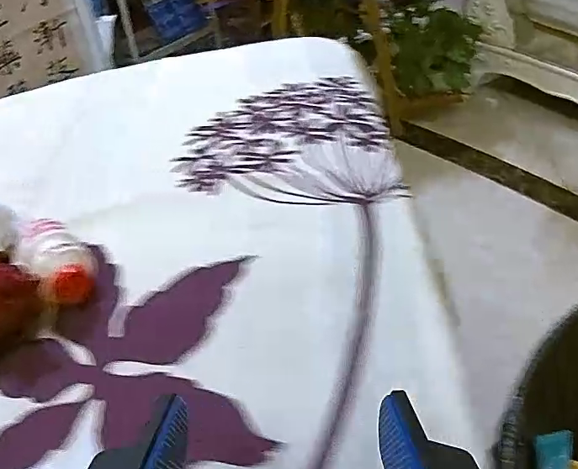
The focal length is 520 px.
Who's farther from the camera here, the spot at pixel 570,39 or the small red-capped bottle @ 64,263?
the spot at pixel 570,39
In this photo, does the spot at pixel 530,113 lie less than 3500 millimetres from the point the shot was taken from?
yep
Is it more than 1000 millimetres from the camera to the spot at pixel 554,158?
yep
How far is the small red-capped bottle @ 64,263 to the spot at pixel 554,158?
~1347 millimetres
Need the farther of the spot at pixel 428,179 and the spot at pixel 76,459 from the camera.
the spot at pixel 428,179
What distance is the spot at pixel 188,248 from the camera at?
~210 millimetres
I'd like the distance from the camera to the spot at pixel 347,218.
~211 millimetres
